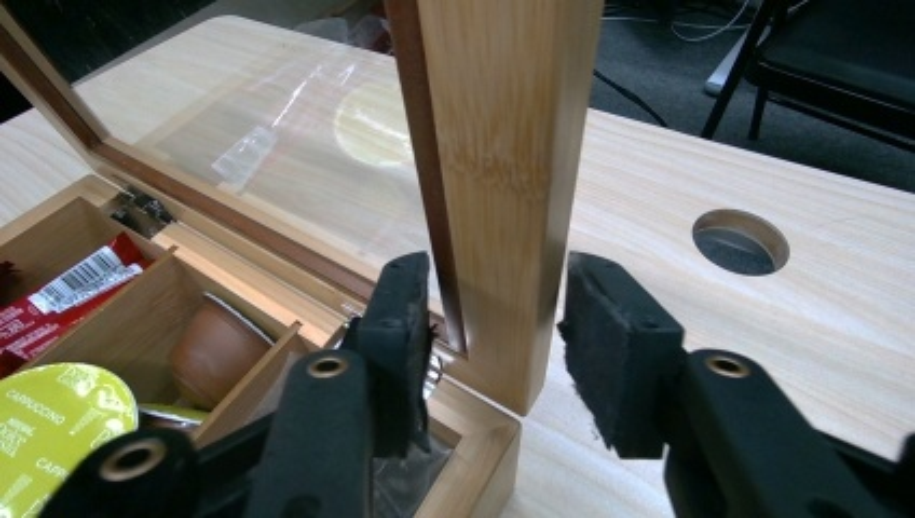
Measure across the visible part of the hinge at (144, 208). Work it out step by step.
True size ≈ 1.6 cm
Endpoints: (133, 230), (152, 196)
Size in pixels = √((152 - 133)² + (230 - 196)²) = 39 px
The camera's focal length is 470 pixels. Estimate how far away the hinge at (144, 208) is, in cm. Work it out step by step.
Distance from the camera = focal length × true size / size in pixels = 470 × 1.6 / 39 = 19.3 cm
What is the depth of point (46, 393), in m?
0.148
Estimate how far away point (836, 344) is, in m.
0.219
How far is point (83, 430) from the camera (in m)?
0.144
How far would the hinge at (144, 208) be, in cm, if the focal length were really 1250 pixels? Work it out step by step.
Distance from the camera = focal length × true size / size in pixels = 1250 × 1.6 / 39 = 51.3 cm
